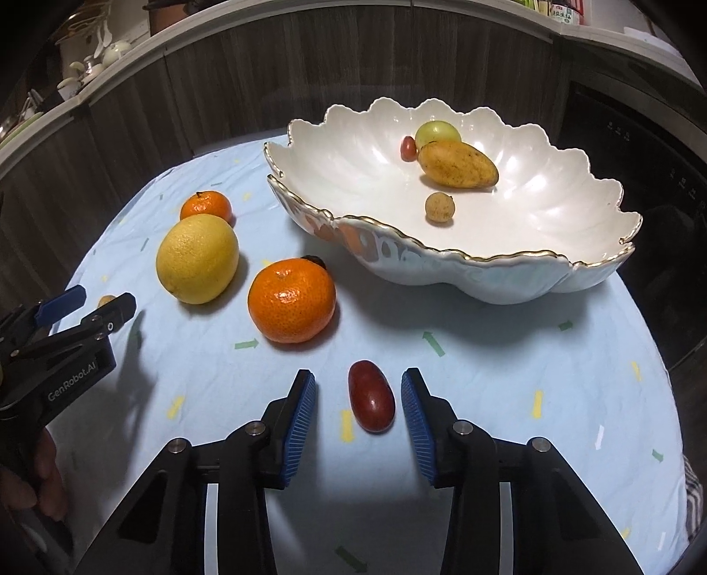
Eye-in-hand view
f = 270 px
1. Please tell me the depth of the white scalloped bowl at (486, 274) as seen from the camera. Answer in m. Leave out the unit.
0.094
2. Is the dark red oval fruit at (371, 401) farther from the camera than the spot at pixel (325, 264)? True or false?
False
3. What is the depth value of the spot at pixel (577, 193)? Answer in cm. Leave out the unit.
17.0
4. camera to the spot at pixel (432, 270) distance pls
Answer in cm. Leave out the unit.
10.4
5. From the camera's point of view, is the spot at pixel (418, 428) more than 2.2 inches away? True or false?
True
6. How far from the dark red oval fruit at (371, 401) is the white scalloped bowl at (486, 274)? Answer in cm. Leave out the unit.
6.8
